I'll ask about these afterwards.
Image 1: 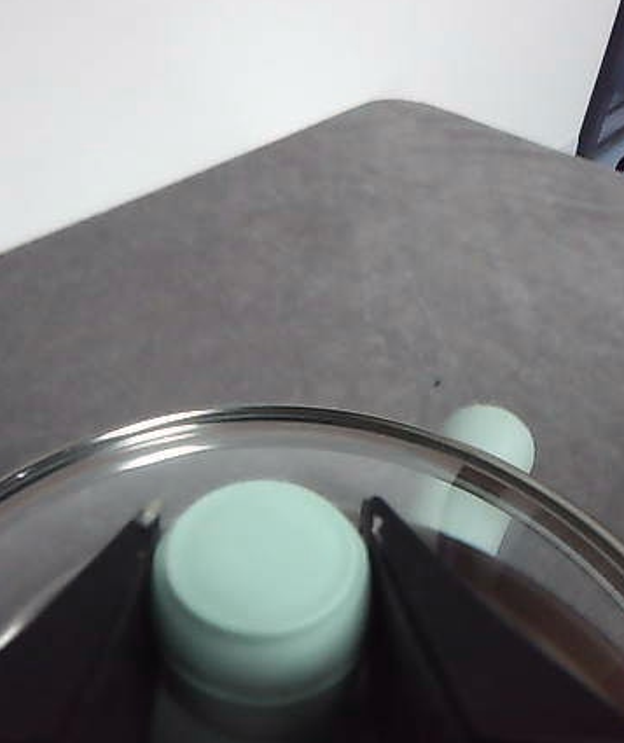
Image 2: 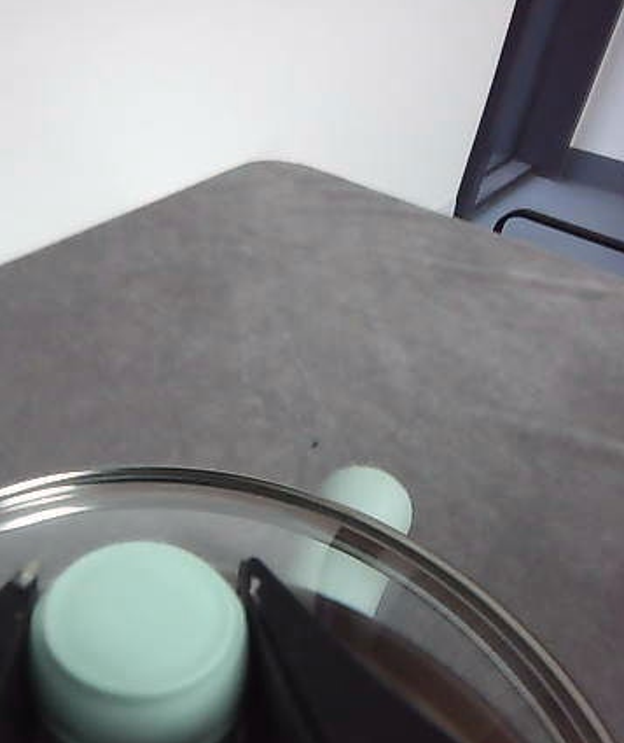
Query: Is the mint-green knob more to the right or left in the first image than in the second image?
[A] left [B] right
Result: B
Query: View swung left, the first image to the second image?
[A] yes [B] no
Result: B
